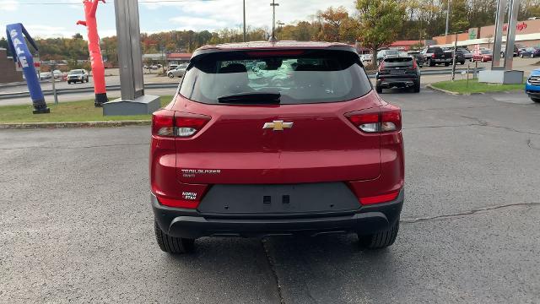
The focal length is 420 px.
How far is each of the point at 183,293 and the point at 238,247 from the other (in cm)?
84

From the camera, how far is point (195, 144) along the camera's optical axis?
2773 mm

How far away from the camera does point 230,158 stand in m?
2.74

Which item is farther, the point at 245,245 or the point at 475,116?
the point at 475,116

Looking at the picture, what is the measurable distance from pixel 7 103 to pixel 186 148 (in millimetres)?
23920

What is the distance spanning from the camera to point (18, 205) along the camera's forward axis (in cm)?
498

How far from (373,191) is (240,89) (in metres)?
1.15

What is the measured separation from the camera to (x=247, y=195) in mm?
2744

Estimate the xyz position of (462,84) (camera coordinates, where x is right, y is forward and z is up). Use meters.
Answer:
(9.30, 20.16, 3.28)

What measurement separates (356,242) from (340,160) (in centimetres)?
130

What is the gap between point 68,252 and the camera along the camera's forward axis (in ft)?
12.0

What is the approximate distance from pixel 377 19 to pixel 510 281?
35735 millimetres

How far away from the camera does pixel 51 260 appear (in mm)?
3512

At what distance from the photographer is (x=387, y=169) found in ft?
9.30

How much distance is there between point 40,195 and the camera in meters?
5.36

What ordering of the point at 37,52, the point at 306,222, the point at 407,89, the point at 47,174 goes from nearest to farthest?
the point at 306,222
the point at 47,174
the point at 37,52
the point at 407,89

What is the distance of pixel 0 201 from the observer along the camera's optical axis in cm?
518

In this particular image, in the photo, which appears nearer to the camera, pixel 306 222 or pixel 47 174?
pixel 306 222

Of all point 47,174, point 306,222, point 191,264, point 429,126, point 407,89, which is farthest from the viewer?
point 407,89

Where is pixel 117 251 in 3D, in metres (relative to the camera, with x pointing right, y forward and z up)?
(-1.33, 3.66, -0.87)

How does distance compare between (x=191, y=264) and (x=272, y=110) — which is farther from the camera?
(x=191, y=264)

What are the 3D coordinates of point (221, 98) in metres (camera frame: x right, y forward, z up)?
(-0.33, 2.86, 0.37)

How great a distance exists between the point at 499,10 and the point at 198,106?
20.7 m
